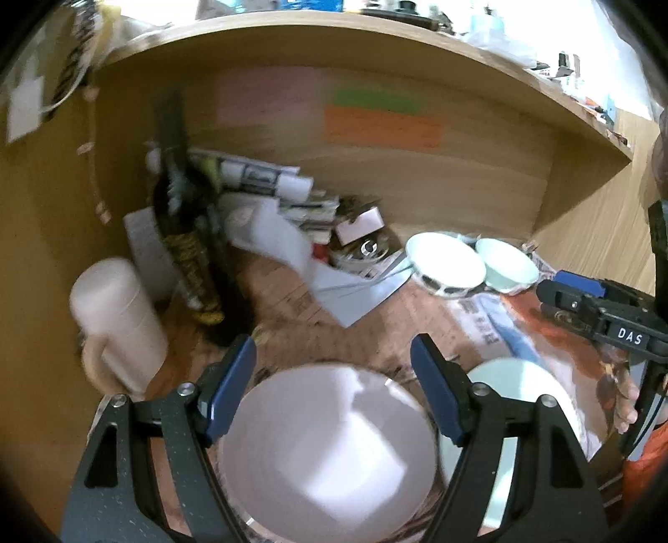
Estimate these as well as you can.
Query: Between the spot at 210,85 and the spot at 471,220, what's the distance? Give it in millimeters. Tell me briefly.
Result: The distance separating the spot at 210,85 and the spot at 471,220 is roughly 558 mm.
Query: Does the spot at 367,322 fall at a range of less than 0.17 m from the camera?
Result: No.
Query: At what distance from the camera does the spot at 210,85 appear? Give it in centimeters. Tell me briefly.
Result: From where the picture was taken, the spot at 210,85 is about 29.9 cm away.
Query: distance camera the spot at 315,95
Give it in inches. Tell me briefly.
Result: From where the picture was taken, the spot at 315,95 is about 13.2 in away.
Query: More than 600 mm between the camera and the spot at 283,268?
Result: No.
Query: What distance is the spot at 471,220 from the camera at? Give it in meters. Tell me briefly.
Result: The spot at 471,220 is at a depth of 0.483 m.
